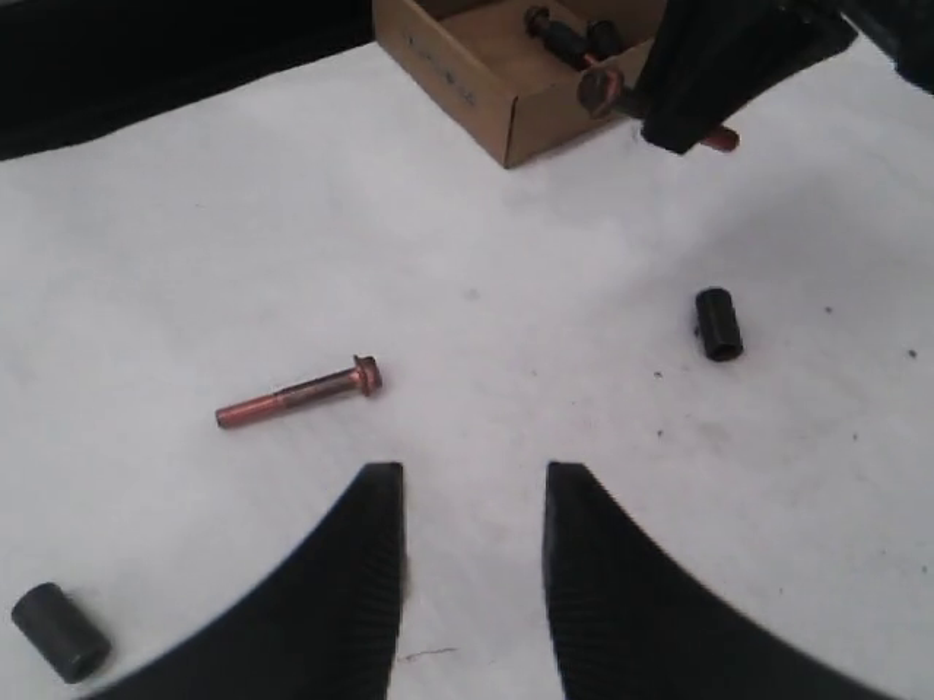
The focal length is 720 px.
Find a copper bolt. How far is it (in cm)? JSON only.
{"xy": [365, 378], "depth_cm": 32.4}
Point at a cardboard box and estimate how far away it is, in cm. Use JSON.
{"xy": [491, 76], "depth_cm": 40.5}
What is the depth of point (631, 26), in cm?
49.2
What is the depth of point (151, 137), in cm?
42.9
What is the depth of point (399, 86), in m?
0.473
